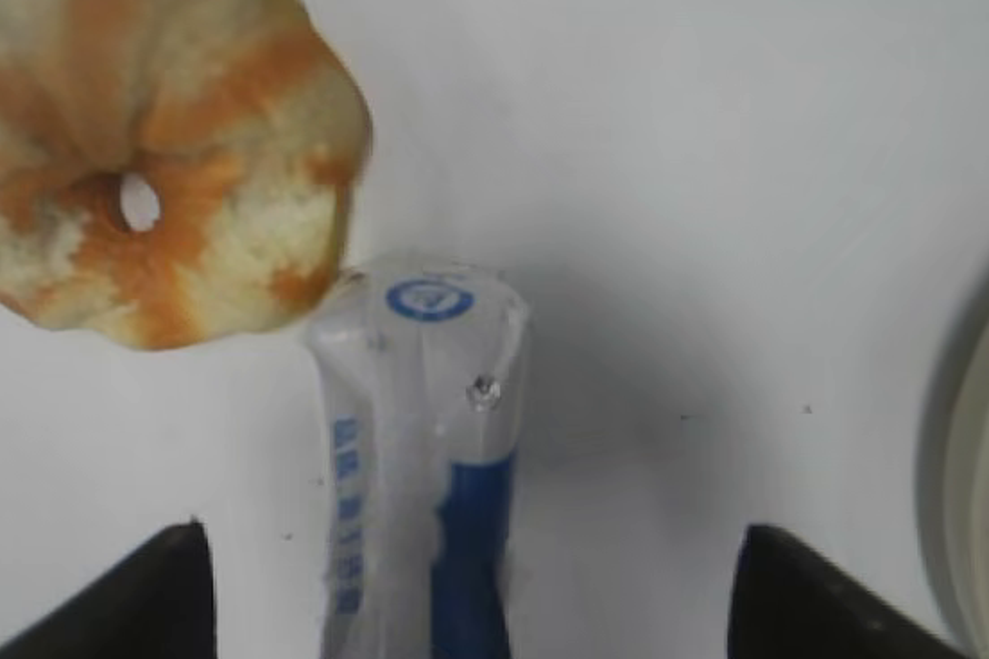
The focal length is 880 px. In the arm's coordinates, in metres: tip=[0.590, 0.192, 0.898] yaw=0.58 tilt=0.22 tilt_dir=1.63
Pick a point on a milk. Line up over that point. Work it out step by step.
Milk: pixel (425, 529)
Going straight down, the gripper lands at: (461, 559)
Gap right in the picture ≈ -0.005 m
Gap up in the picture ≈ 0.005 m
Picture right, in the arm's axes = (cos(yaw), sin(yaw)) = (cos(0.58), sin(0.58)) = (0.836, 0.548)
Picture up, in the arm's axes = (-sin(yaw), cos(yaw)) = (-0.548, 0.836)
Move = gap right × picture right + gap up × picture up = -0.005 × (0.836, 0.548) + 0.005 × (-0.548, 0.836) = (-0.007, 0.001) m
Target = tip + move = (0.590, 0.192) + (-0.007, 0.001) = (0.583, 0.193) m
Length of the move = √((-0.007)² + 0.001²) = 0.007 m
Lined up before the move (within 0.02 m)? 0.007 < 0.02, so yes
